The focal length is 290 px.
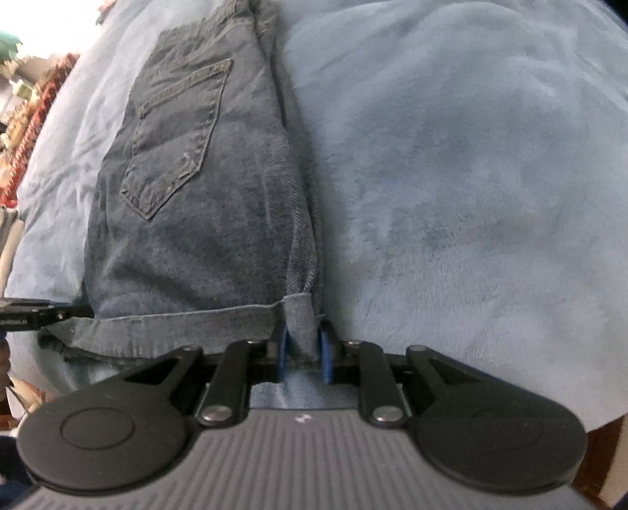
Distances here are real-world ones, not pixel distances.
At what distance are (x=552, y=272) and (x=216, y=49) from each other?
257mm

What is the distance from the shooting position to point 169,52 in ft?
0.655

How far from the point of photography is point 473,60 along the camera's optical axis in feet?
0.406

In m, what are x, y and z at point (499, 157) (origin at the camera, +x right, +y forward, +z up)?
(0.097, 0.114, 0.051)

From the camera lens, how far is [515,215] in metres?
0.110

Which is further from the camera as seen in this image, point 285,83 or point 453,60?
point 285,83

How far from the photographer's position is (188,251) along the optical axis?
0.151 m

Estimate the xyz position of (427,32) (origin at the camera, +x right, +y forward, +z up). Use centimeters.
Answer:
(8.4, 13.9, 15.4)

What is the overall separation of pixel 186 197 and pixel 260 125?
58 millimetres

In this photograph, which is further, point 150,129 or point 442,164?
point 150,129

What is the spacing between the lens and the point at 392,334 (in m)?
0.128

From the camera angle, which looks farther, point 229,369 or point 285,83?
point 285,83

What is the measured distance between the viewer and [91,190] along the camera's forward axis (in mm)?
294

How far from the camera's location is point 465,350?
11.4 cm

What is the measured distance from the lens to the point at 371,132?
5.82 inches

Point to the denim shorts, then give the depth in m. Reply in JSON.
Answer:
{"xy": [204, 204], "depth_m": 0.150}

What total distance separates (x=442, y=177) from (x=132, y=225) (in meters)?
0.190

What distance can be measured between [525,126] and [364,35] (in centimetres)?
12.5
